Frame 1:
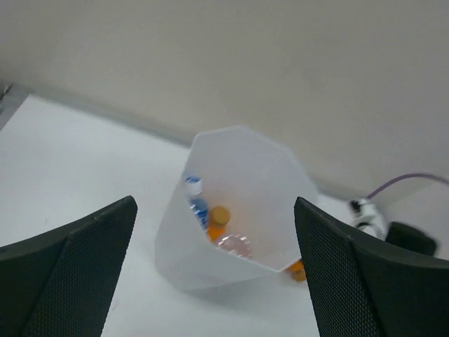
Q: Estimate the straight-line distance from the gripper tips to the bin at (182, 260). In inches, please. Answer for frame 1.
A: 10.5 inches
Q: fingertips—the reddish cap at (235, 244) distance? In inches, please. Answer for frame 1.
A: 15.9 inches
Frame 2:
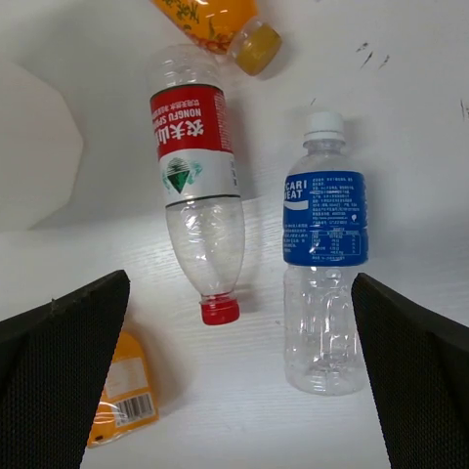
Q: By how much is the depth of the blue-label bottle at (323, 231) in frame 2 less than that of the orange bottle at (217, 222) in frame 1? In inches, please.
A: 9.7 inches
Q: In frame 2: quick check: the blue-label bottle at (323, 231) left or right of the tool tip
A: right
